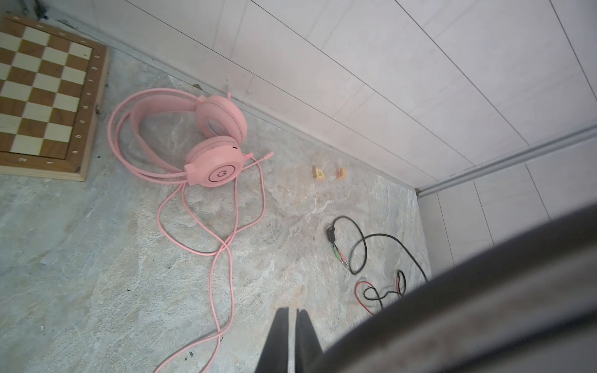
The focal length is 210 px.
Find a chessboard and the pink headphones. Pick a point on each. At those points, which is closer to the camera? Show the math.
Chessboard: pixel (48, 96), depth ≈ 31.3 cm
Pink headphones: pixel (216, 145), depth ≈ 35.2 cm
Comparison: 31.3 < 35.2
Answer: chessboard
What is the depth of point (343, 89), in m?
0.514
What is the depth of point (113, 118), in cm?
35.2
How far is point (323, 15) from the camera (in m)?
0.384
